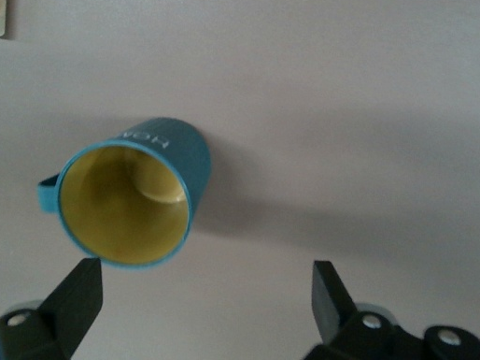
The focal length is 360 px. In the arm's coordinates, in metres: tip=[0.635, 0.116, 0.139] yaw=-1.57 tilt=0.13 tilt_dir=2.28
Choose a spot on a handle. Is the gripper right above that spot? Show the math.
Handle: at (47, 187)
Where the gripper would land: (236, 176)
Gap right in the picture ≈ -0.117 m
Gap up in the picture ≈ 0.014 m (as if seen from straight overhead; perspective puts the point's pixel below the landing spot)
Picture right, in the arm's axes = (cos(yaw), sin(yaw)) = (cos(-1.57), sin(-1.57)) = (0.001, -1.000)
Picture up, in the arm's axes = (-sin(yaw), cos(yaw)) = (1.000, 0.001)
Move = gap right × picture right + gap up × picture up = -0.117 × (0.001, -1.000) + 0.014 × (1.000, 0.001) = (0.014, 0.117) m
New position = tip + move = (0.635, 0.116) + (0.014, 0.117) = (0.649, 0.233) m
Length of the move = √(0.014² + 0.117²) = 0.118 m
Lined up (within 0.02 m)? 0.118 ≥ 0.02, so no
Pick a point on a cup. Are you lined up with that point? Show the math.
Cup: at (125, 195)
Where the gripper would land: (236, 176)
Gap right in the picture ≈ -0.087 m
Gap up in the picture ≈ -0.011 m
Picture right, in the arm's axes = (cos(yaw), sin(yaw)) = (cos(-1.57), sin(-1.57)) = (0.001, -1.000)
Picture up, in the arm's axes = (-sin(yaw), cos(yaw)) = (1.000, 0.001)
Move = gap right × picture right + gap up × picture up = -0.087 × (0.001, -1.000) + (-0.011) × (1.000, 0.001) = (-0.011, 0.087) m
New position = tip + move = (0.635, 0.116) + (-0.011, 0.087) = (0.624, 0.203) m
Length of the move = √((-0.011)² + 0.087²) = 0.088 m
Lined up (within 0.02 m)? 0.088 ≥ 0.02, so no
